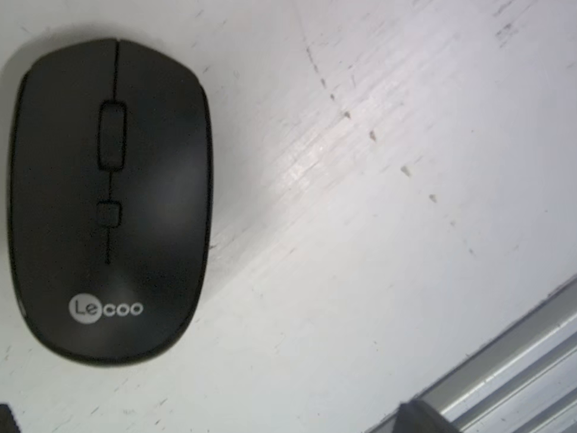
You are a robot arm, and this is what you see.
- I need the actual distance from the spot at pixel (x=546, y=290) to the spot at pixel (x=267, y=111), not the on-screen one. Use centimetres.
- Approximately 14.6 cm.
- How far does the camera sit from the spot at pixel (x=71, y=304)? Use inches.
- 4.1 in or so.
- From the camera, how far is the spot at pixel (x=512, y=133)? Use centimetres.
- That's 16.2 cm.
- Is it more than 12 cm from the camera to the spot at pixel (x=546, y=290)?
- yes
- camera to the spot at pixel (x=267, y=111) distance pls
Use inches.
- Roughly 5.2 in.
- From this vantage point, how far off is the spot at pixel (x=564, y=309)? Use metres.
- Roughly 0.205 m from the viewpoint.
